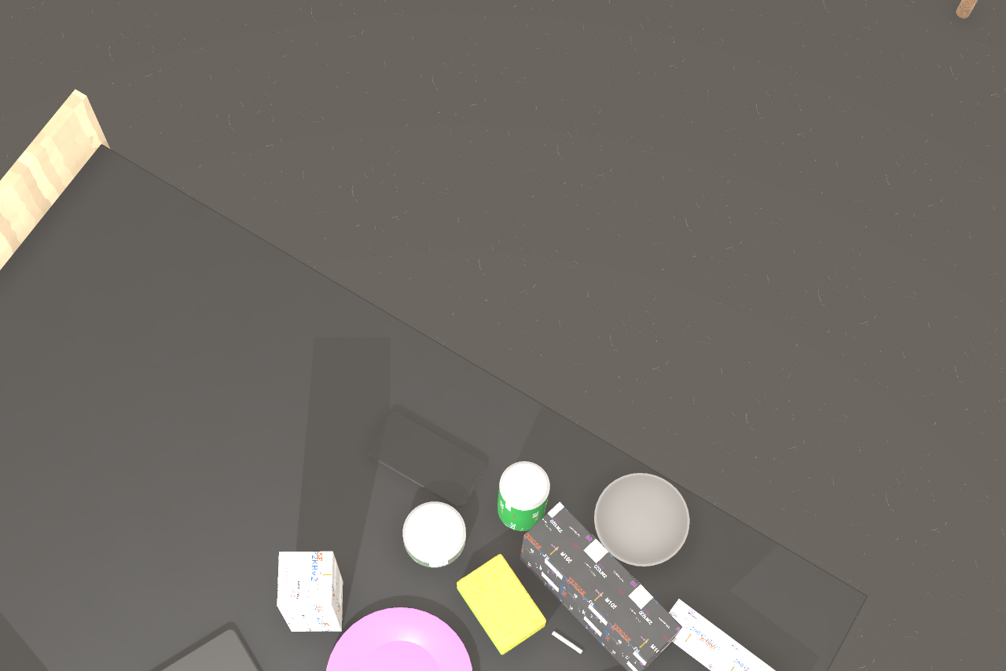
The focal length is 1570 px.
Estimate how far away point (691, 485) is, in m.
2.89
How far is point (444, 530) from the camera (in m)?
2.11
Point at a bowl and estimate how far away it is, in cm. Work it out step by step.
Pixel: (641, 519)
Edge pixels: (594, 519), (688, 519)
Size in pixels = 688 − 594 = 94 px
Real size ≈ 12.8 cm
Distance from the camera = focal length × real size ÷ size in pixels = 1570 × 12.8 ÷ 94 = 213.8 cm
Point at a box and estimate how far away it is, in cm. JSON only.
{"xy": [310, 591], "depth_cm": 193.1}
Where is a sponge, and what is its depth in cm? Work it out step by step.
Pixel: (501, 604)
Edge pixels: (477, 568), (524, 639)
Size in pixels = √((524 − 477)² + (639 − 568)²) = 85 px
Real size ≈ 11.2 cm
Distance from the camera = focal length × real size ÷ size in pixels = 1570 × 11.2 ÷ 85 = 206.9 cm
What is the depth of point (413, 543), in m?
2.10
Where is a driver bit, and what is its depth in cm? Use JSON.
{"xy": [567, 642], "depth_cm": 209.4}
